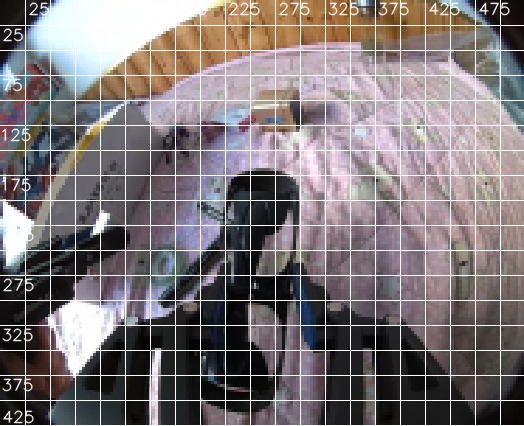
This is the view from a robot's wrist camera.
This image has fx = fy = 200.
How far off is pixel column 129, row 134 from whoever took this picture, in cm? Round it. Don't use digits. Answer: Twenty-five centimetres
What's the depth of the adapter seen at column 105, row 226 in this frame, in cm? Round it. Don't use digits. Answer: Twelve centimetres
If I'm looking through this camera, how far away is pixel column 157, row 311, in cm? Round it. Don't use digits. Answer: Eighteen centimetres
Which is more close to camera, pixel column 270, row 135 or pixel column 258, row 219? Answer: Pixel column 258, row 219
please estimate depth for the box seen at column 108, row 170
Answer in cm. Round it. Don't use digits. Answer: Twenty-two centimetres
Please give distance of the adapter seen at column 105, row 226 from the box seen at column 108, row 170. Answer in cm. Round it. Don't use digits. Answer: Sixteen centimetres
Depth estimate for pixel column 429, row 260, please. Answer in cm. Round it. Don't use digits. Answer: Twelve centimetres
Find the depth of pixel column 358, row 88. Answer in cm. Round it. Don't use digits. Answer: Twenty-six centimetres
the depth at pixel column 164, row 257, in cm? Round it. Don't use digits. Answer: Twenty-one centimetres
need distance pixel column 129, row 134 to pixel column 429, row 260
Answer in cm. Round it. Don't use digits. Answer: Forty centimetres
